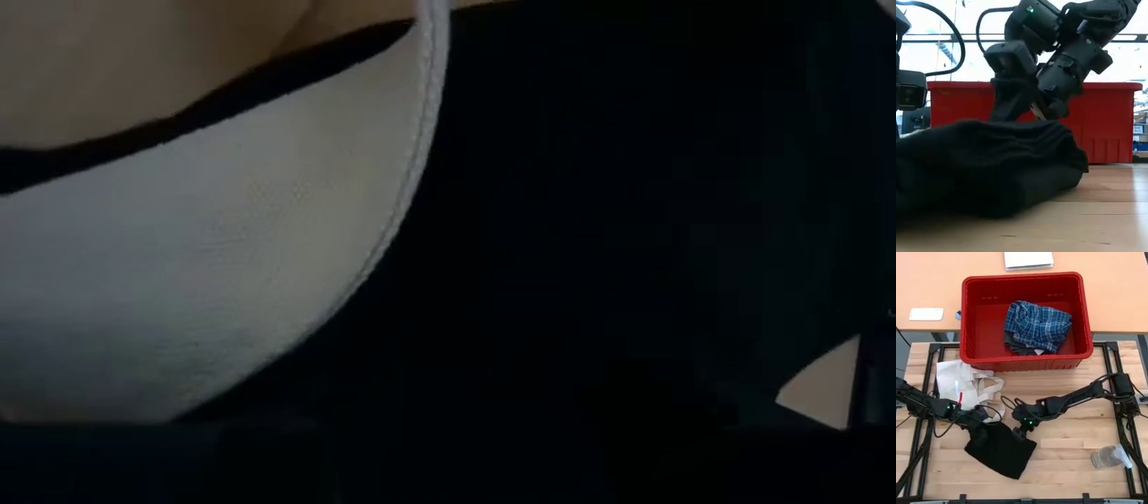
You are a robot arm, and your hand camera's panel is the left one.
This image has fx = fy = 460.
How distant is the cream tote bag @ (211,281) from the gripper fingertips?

63 millimeters

